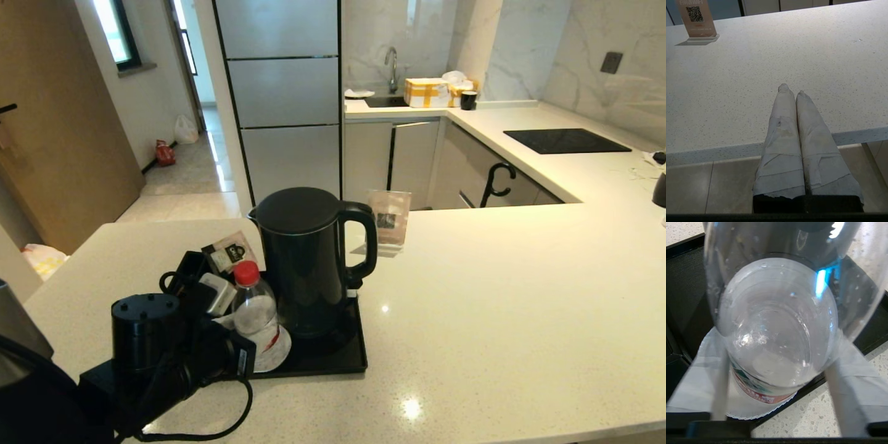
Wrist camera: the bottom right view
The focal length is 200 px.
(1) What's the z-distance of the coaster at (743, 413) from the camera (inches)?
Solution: Maybe 7.0 in.
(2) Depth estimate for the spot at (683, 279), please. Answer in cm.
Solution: Maybe 25.1 cm.
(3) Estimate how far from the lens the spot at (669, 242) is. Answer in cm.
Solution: I'd estimate 28.4 cm.
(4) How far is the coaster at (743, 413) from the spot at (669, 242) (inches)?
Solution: Close to 10.5 in.
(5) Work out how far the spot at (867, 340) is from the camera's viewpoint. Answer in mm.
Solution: It's 232 mm away.
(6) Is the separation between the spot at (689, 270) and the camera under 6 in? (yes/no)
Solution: No.
